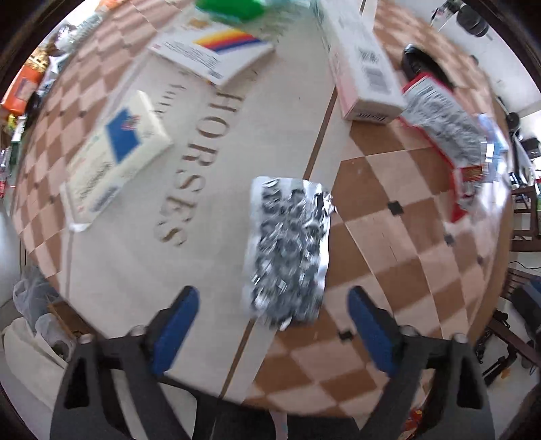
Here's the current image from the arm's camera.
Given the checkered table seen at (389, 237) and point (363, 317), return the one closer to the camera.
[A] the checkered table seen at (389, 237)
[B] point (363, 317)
[B] point (363, 317)

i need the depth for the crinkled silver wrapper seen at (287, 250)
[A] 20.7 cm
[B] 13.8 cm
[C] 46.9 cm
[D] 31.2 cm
[B] 13.8 cm

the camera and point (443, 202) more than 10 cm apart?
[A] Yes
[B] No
[A] Yes

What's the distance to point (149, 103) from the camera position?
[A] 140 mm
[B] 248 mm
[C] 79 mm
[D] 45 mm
[A] 140 mm

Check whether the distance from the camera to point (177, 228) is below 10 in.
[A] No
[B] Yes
[B] Yes

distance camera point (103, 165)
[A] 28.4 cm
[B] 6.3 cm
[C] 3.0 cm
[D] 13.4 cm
[D] 13.4 cm

